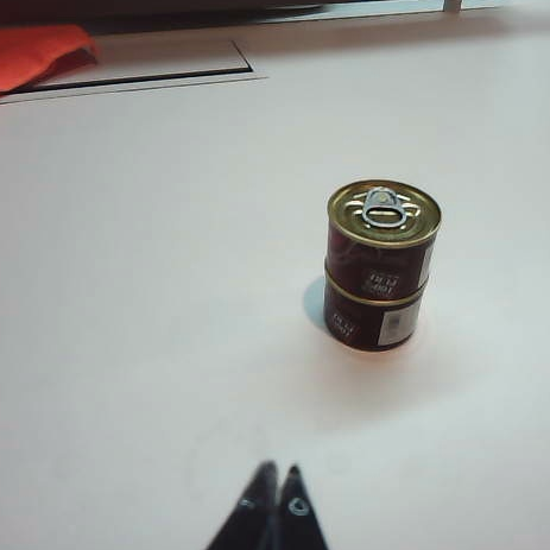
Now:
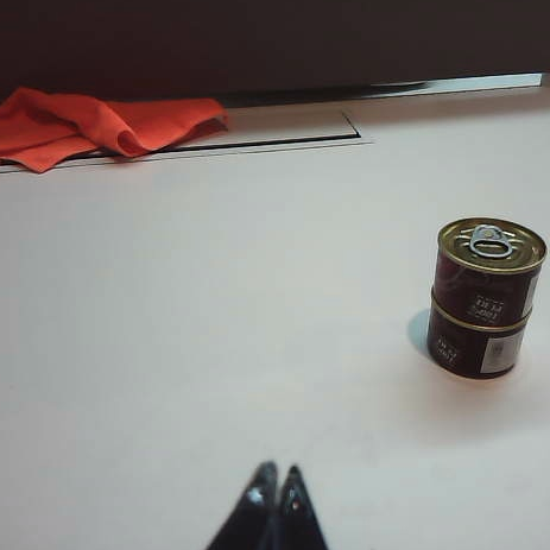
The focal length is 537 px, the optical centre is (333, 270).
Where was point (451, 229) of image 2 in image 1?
[342, 195]
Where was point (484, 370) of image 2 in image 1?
[381, 342]
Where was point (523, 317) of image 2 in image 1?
[419, 288]
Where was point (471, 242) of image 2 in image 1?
[363, 210]
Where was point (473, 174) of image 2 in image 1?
[374, 114]
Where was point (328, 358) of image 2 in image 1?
[215, 340]
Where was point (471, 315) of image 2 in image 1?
[365, 290]
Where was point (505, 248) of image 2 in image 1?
[399, 216]
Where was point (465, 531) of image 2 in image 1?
[360, 527]
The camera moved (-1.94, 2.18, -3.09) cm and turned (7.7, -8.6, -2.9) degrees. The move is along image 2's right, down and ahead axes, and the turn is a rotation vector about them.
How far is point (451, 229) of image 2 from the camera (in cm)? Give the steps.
In image 1: (342, 195)
Lens distortion: small
Without the rotation = (342, 195) rotated by (-7.7, 8.6, 2.9) degrees = (425, 270)
Parallax in y = 270 - 229 = 41 px
Pixels from centre = 270 - 270 = 0 px
Depth = (focal length * move down - pixels from centre * move ahead) / parallax = (537 * 2.18 - 0 * (-3.09)) / 41 = (1170.66 - 0) / 41 = 1170.66 / 41 = 28.6 cm
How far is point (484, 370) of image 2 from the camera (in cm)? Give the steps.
In image 1: (381, 342)
Lens distortion: small
Without the rotation = (381, 342) rotated by (-7.7, 8.6, 2.9) degrees = (461, 425)
Parallax in y = 425 - 370 = 55 px
Pixels from centre = 425 - 270 = 155 px
Depth = (focal length * move down - pixels from centre * move ahead) / parallax = (537 * 2.18 - 155 * (-3.09)) / 55 = (1170.66 - (-478.95)) / 55 = 1649.61 / 55 = 30.0 cm
